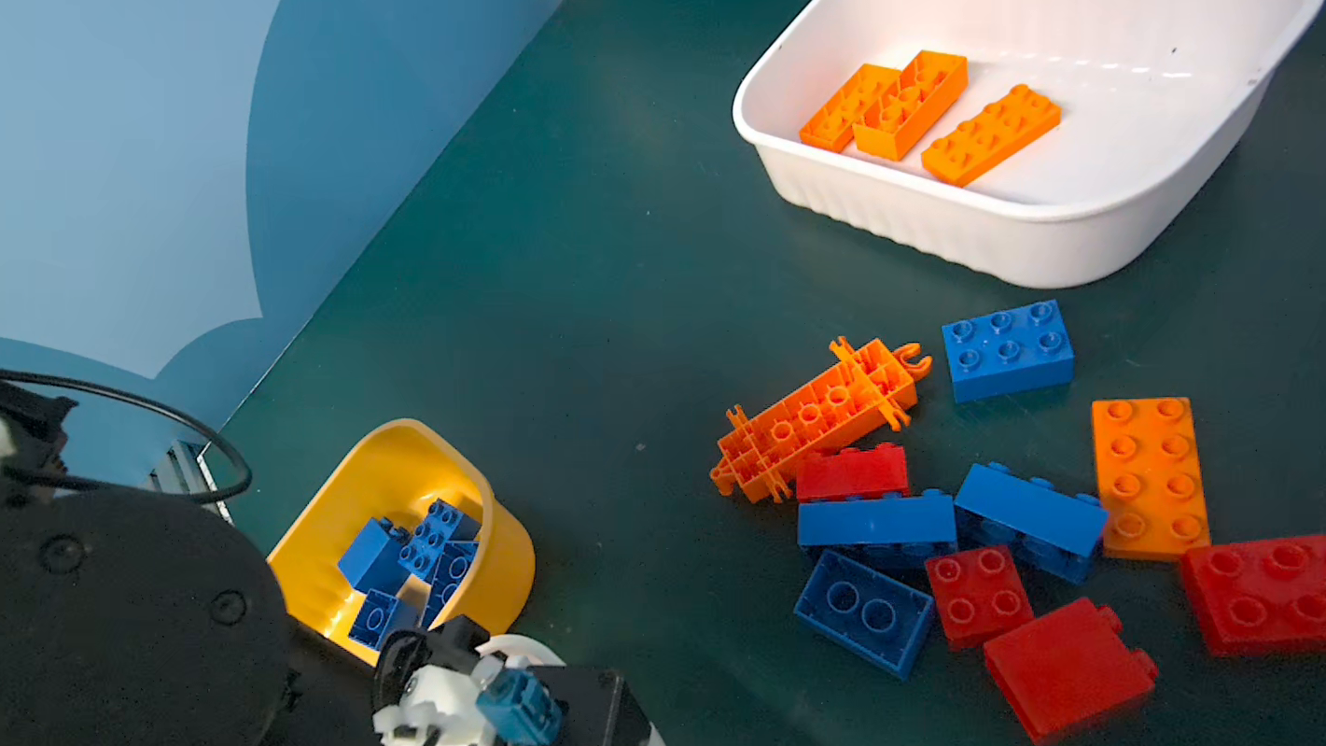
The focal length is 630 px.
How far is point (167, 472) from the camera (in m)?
0.707
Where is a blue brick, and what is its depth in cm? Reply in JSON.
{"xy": [1010, 353], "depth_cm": 29.0}
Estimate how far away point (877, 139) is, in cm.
39.2
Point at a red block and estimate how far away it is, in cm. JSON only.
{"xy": [1290, 586], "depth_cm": 21.0}
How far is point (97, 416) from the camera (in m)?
0.675
